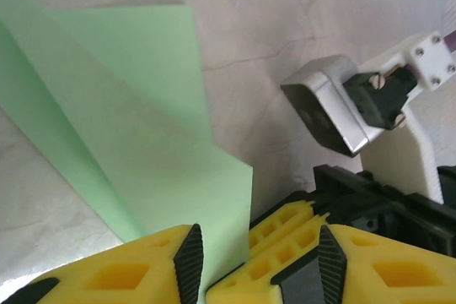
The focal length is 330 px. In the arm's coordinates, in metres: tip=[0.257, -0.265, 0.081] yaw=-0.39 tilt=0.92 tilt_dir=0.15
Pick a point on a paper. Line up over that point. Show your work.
Paper: pixel (171, 178)
Spot straight below the gripper: (147, 201)
Offset right in the picture ≈ 0.011 m
Offset up in the picture ≈ 0.009 m
Picture right, in the arm's axes = (cos(yaw), sin(yaw)) = (cos(-0.39), sin(-0.39)) = (0.925, -0.380)
Picture up, in the arm's axes = (-sin(yaw), cos(yaw)) = (0.380, 0.925)
Move = offset right × picture right + offset up × picture up = 0.011 × (0.925, -0.380) + 0.009 × (0.380, 0.925) = (0.014, 0.004) m
Goal = tip + move = (0.257, -0.265) + (0.014, 0.004) = (0.271, -0.261) m
Distance to move = √(0.014² + 0.004²) = 0.015 m
Lined up to begin with (within 0.02 m)? 0.015 < 0.02, so yes
